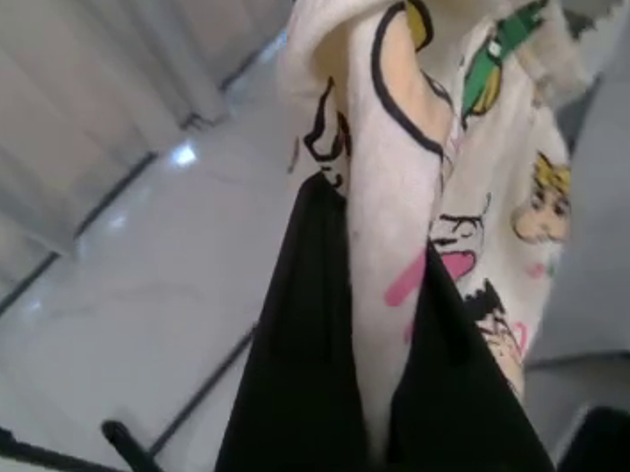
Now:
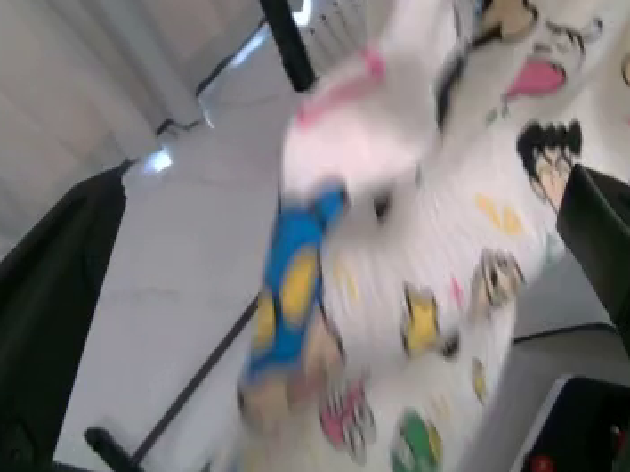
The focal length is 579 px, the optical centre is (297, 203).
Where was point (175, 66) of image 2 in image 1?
[202, 62]
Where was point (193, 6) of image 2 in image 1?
[223, 1]
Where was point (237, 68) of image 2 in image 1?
[265, 64]
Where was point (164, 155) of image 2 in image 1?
[188, 149]
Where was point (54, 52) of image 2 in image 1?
[83, 44]
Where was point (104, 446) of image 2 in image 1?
[120, 440]
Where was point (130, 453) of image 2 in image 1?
[146, 448]
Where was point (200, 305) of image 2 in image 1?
[218, 304]
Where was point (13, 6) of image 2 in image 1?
out of view
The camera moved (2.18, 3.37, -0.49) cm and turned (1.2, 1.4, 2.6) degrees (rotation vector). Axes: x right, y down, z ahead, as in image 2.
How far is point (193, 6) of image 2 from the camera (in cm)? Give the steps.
Match in image 1: (223, 1)
Lens distortion: small
Corrected for the turn = (223, 1) rotated by (-1.2, -1.4, -2.6) degrees = (200, 18)
Parallax in y = 18 − 6 = 12 px
Pixels from centre = 18 − 203 = -185 px
Depth = (focal length × move down − pixels from centre × move ahead) / parallax = (579 × 3.37 − (-185) × (-0.49)) / 12 = (1951.23 − 90.65) / 12 = 1860.58 / 12 = 155.0 cm
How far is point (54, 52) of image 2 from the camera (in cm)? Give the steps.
Match in image 1: (83, 44)
Lens distortion: small
Corrected for the turn = (83, 44) rotated by (-1.2, -1.4, -2.6) degrees = (61, 66)
Parallax in y = 66 − 52 = 14 px
Pixels from centre = 66 − 203 = -137 px
Depth = (focal length × move down − pixels from centre × move ahead) / parallax = (579 × 3.37 − (-137) × (-0.49)) / 14 = (1951.23 − 67.13) / 14 = 1884.1 / 14 = 134.6 cm
